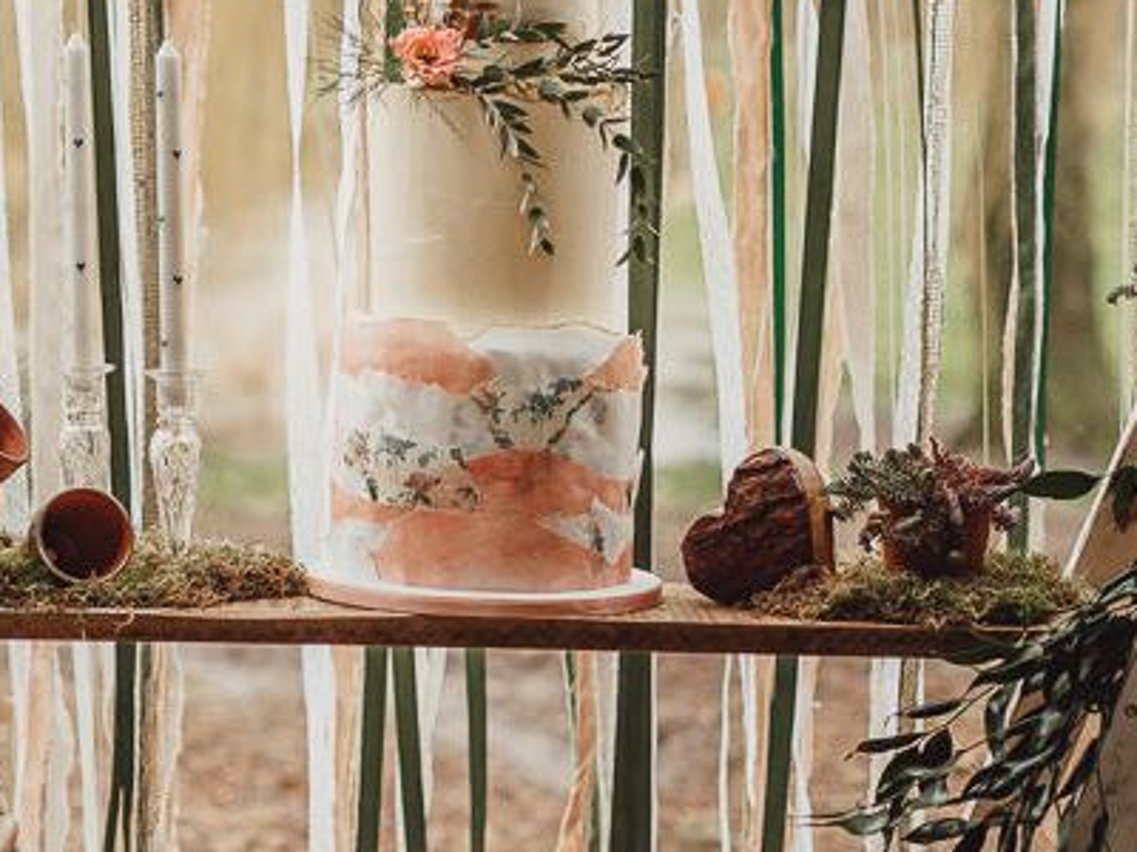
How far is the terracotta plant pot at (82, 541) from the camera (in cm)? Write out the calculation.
Opposite edges: (29, 535), (134, 535)
Real size ≈ 7.7 cm
Size in pixels = 134 - 29 = 105 px
Focal length ≈ 2470 px
Depth = focal length · real size / size in pixels = 2470 · 7.7 / 105 = 181.1 cm
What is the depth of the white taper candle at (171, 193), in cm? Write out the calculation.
Opposite edges: (167, 42), (173, 383)
Real size ≈ 26.1 cm
Size in pixels = √((173 - 167)² + (383 - 42)²) = 341 px
Depth = focal length · real size / size in pixels = 2470 · 26.1 / 341 = 189.1 cm
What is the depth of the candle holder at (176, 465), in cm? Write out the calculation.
Opposite edges: (173, 368), (173, 544)
Real size ≈ 13.7 cm
Size in pixels = 544 - 368 = 176 px
Depth = focal length · real size / size in pixels = 2470 · 13.7 / 176 = 192.3 cm
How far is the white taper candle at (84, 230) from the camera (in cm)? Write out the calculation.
Opposite edges: (75, 36), (88, 379)
Real size ≈ 27.0 cm
Size in pixels = √((88 - 75)² + (379 - 36)²) = 343 px
Depth = focal length · real size / size in pixels = 2470 · 27.0 / 343 = 194.4 cm
